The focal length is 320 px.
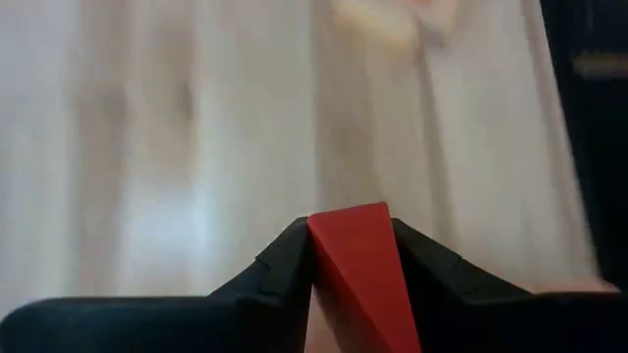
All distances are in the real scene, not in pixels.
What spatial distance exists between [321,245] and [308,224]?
0.011m

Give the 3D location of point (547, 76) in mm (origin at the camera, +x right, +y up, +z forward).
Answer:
(220, 99, 300)

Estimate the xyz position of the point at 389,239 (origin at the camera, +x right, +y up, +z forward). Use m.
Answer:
(0.019, -0.016, 0.084)

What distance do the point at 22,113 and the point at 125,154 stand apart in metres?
0.071

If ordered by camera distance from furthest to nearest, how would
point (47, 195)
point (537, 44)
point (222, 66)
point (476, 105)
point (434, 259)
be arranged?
point (537, 44), point (476, 105), point (222, 66), point (47, 195), point (434, 259)

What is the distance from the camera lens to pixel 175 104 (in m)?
0.231

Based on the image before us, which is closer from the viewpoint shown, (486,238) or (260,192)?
(260,192)

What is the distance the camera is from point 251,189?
22.8 centimetres

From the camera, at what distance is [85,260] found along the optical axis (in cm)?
20.0

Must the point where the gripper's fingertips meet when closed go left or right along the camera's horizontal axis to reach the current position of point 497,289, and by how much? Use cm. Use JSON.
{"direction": "right", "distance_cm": 2.5}

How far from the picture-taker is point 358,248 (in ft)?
0.270

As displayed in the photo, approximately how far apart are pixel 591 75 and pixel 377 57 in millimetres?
210

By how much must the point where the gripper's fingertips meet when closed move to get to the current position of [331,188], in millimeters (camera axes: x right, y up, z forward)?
(1, 13, 129)

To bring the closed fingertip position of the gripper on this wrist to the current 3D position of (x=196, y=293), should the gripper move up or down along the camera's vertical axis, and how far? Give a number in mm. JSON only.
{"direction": "down", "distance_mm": 55}

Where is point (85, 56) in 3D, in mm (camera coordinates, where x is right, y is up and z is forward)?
(-166, 89, 226)

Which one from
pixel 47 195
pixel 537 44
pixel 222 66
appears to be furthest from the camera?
pixel 537 44

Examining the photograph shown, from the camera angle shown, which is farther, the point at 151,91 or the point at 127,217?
the point at 151,91

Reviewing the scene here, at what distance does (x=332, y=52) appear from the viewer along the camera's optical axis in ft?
0.863

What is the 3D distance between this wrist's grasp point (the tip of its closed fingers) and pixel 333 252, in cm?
2.9

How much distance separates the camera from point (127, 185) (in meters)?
0.213

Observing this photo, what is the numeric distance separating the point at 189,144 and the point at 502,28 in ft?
1.000

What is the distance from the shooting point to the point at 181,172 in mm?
222

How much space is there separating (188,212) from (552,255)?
290mm

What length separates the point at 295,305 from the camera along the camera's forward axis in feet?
0.225

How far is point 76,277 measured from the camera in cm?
19.7

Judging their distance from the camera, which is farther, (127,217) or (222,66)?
(222,66)

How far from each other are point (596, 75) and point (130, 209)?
41.6cm
